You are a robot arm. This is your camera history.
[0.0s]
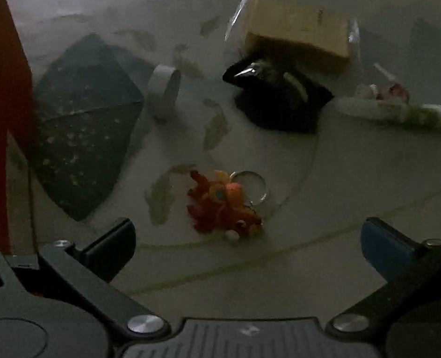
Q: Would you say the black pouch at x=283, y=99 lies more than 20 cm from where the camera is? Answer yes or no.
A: yes
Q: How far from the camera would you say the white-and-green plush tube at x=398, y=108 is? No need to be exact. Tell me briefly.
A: The depth is 27 cm.
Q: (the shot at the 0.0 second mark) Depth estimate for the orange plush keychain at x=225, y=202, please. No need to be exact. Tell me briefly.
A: It's roughly 22 cm from the lens.
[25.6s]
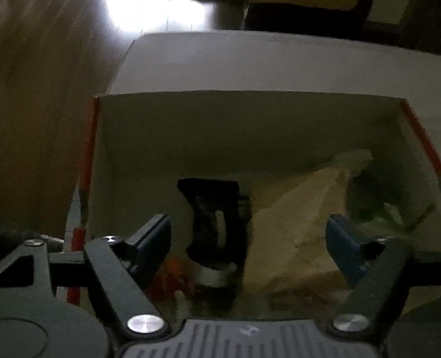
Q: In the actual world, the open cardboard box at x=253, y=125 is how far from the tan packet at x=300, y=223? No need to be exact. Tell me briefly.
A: About 10 cm, straight-line.
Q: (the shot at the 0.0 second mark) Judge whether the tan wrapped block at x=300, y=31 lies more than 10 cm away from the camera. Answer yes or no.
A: yes
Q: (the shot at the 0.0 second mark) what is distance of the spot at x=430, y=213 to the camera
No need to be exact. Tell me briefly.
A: 24 cm from the camera.
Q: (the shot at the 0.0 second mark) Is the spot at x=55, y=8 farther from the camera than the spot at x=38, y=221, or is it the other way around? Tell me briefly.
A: The spot at x=55, y=8 is deeper.
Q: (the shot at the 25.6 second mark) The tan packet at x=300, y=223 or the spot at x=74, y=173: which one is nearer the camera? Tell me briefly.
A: The tan packet at x=300, y=223 is closer.
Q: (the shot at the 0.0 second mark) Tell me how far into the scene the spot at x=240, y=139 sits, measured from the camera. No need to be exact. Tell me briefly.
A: The spot at x=240, y=139 sits about 26 cm away.
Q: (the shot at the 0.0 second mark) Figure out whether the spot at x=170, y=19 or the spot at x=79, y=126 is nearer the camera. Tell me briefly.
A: The spot at x=79, y=126, I think.
